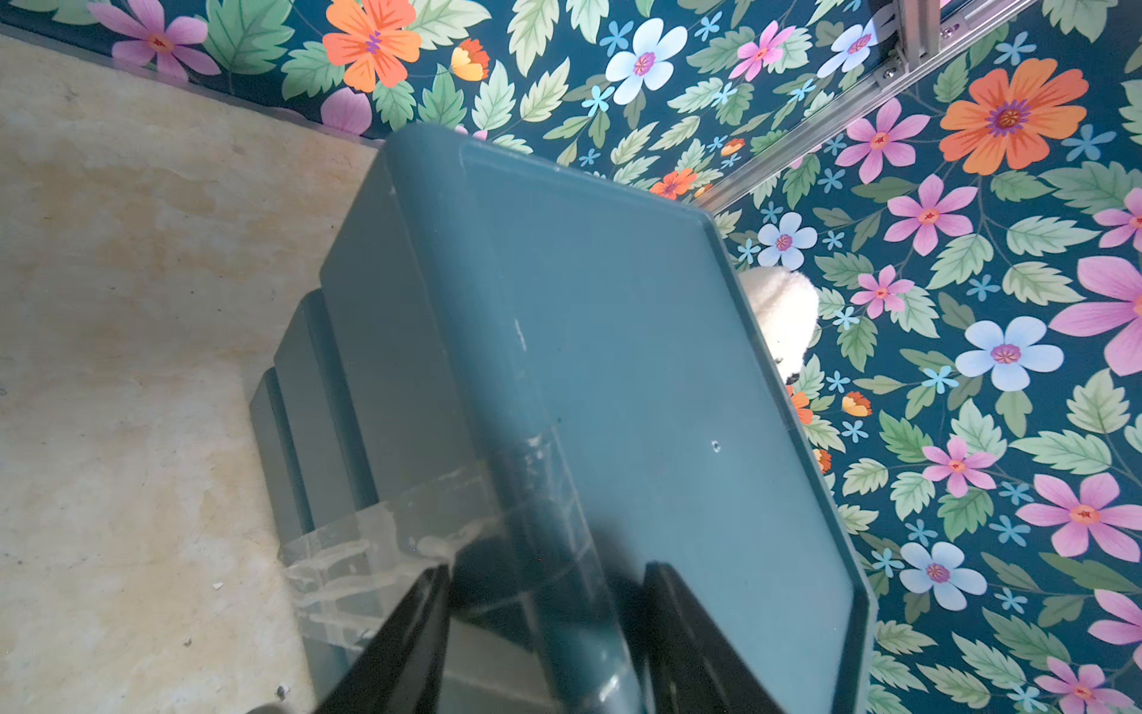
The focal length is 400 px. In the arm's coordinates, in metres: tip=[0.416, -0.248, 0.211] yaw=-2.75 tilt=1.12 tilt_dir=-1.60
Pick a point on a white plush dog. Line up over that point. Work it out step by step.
White plush dog: pixel (779, 291)
Going straight down, the gripper lands at: (553, 586)
Error right in the picture ~ 0.325 m
Error up in the picture ~ 0.254 m
Picture right, in the arm's axes = (cos(yaw), sin(yaw)) = (cos(-2.75), sin(-2.75)) = (-0.924, -0.382)
Picture up, in the arm's axes = (-sin(yaw), cos(yaw)) = (0.382, -0.924)
Move = error right * picture right + error up * picture up = 0.325 * (-0.924, -0.382) + 0.254 * (0.382, -0.924) = (-0.203, -0.359) m
Target = tip + move = (0.416, -0.248) + (-0.203, -0.359) = (0.213, -0.607) m
Distance to move = sqrt((-0.203)**2 + (-0.359)**2) = 0.412 m
Lined up already (within 0.02 m)? 0.412 >= 0.02, so no
